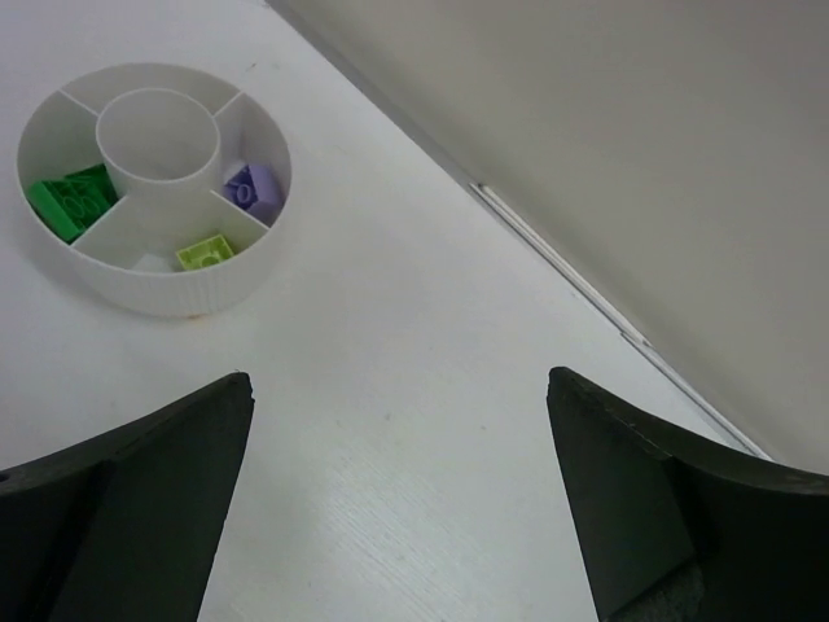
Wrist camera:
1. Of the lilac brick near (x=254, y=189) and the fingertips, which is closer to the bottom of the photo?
The fingertips
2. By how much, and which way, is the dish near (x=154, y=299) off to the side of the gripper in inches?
Left 6.1 inches
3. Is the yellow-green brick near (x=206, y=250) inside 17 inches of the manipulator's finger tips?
Yes
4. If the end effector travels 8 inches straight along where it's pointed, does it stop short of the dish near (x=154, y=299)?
No
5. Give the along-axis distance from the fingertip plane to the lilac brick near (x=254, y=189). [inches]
Approximately 8.2 inches
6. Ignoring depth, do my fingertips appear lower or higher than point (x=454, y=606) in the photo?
Higher
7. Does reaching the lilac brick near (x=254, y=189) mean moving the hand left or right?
Left
